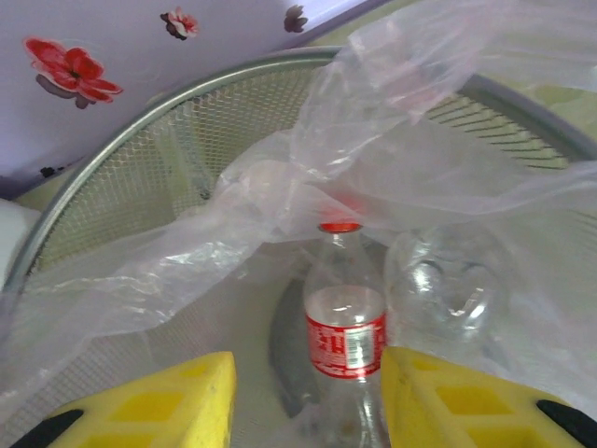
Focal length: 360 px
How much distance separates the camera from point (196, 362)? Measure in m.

~0.084 meters

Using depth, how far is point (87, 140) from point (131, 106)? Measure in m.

~0.106 meters

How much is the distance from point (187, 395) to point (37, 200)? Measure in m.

~0.680 meters

